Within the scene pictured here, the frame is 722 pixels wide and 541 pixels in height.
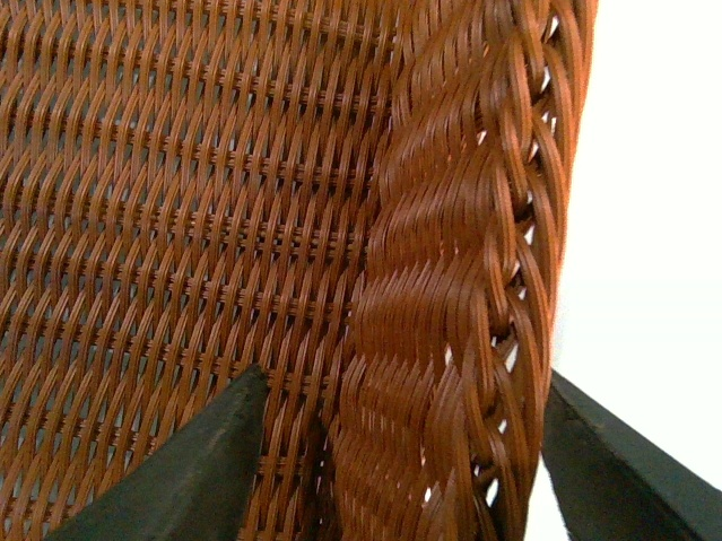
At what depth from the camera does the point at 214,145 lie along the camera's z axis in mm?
155

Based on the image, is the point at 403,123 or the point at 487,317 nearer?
the point at 487,317

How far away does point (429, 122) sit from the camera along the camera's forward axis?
11.5 centimetres

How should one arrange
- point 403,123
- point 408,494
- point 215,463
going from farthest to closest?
point 403,123 > point 408,494 > point 215,463

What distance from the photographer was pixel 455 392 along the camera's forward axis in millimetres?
81

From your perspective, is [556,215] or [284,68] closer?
[556,215]

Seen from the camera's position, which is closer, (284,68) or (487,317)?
(487,317)

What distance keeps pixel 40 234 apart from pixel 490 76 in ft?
0.488

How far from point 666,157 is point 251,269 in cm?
15.6

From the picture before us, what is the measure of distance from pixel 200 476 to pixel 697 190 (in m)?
0.187

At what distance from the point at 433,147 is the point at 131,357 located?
4.52 inches

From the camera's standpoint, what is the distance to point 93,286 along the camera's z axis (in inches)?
5.82

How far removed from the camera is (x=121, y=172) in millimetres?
153

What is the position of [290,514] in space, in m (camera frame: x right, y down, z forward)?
(-0.022, 0.076, 0.139)

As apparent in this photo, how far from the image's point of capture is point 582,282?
15.8 cm

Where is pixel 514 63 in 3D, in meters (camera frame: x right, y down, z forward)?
(0.028, -0.038, 0.082)

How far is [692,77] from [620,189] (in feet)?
0.179

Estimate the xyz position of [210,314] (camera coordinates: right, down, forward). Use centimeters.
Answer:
(-4.9, 1.5, 14.8)

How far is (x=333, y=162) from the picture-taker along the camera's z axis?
156 mm

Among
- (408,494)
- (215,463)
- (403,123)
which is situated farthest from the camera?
(403,123)

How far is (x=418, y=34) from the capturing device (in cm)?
13.8

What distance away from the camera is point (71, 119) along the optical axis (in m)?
0.154
